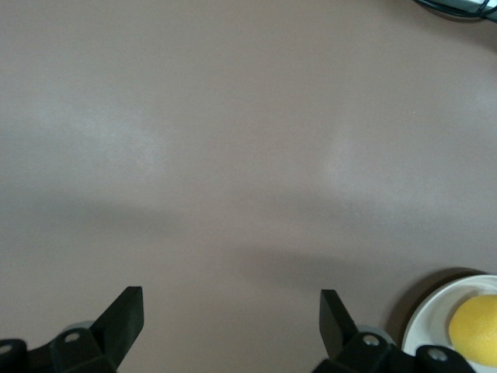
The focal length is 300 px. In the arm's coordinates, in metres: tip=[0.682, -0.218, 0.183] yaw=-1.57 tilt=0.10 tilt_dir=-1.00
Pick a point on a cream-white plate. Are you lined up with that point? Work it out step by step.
Cream-white plate: pixel (427, 328)
Going straight down, the gripper lands at: (229, 241)
Gap right in the image ≈ 0.227 m
Gap up in the image ≈ -0.109 m
Image right, in the arm's axes = (cos(yaw), sin(yaw)) = (cos(-1.57), sin(-1.57)) = (0.001, -1.000)
Image up, in the arm's axes = (-sin(yaw), cos(yaw)) = (1.000, 0.001)
Move = gap right * image right + gap up * image up = 0.227 * (0.001, -1.000) + (-0.109) * (1.000, 0.001) = (-0.109, -0.227) m
Goal = tip + move = (0.682, -0.218) + (-0.109, -0.227) = (0.573, -0.445) m
Length of the move = sqrt((-0.109)^2 + (-0.227)^2) = 0.252 m
Lined up (within 0.02 m)? 0.252 >= 0.02, so no
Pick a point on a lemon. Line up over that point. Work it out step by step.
Lemon: pixel (474, 322)
Going straight down, the gripper lands at: (229, 241)
Gap right in the image ≈ 0.265 m
Gap up in the image ≈ -0.094 m
Image right, in the arm's axes = (cos(yaw), sin(yaw)) = (cos(-1.57), sin(-1.57)) = (0.001, -1.000)
Image up, in the arm's axes = (-sin(yaw), cos(yaw)) = (1.000, 0.001)
Move = gap right * image right + gap up * image up = 0.265 * (0.001, -1.000) + (-0.094) * (1.000, 0.001) = (-0.094, -0.265) m
Goal = tip + move = (0.682, -0.218) + (-0.094, -0.265) = (0.588, -0.483) m
Length of the move = sqrt((-0.094)^2 + (-0.265)^2) = 0.281 m
Lined up already (within 0.02 m)? 0.281 >= 0.02, so no
